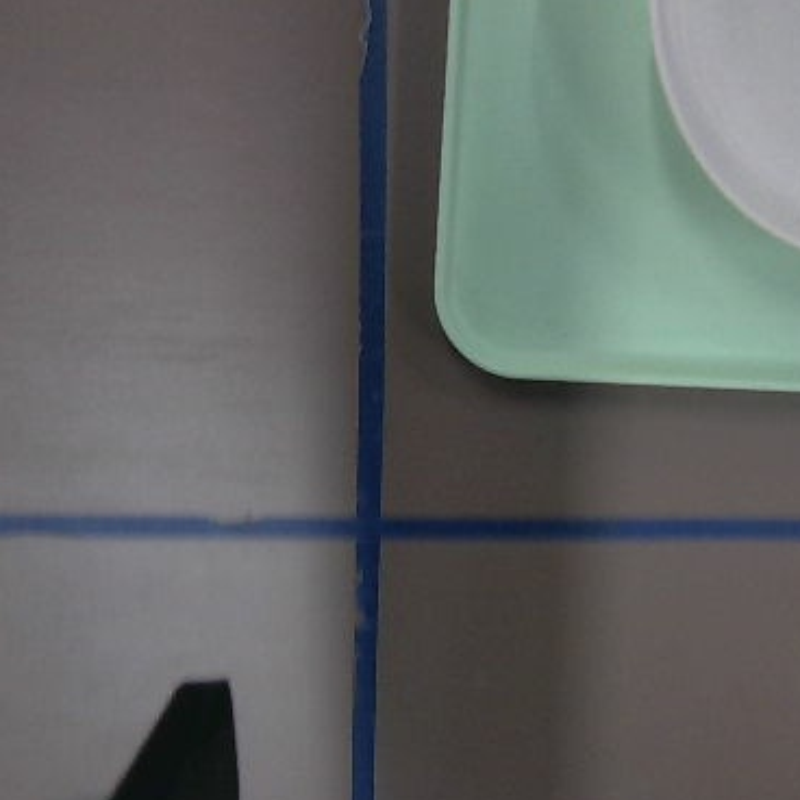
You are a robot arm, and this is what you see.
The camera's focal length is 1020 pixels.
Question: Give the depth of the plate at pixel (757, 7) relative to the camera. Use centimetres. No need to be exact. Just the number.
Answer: 36

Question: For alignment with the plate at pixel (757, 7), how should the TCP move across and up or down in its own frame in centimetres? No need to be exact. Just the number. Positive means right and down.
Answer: [9, -15]

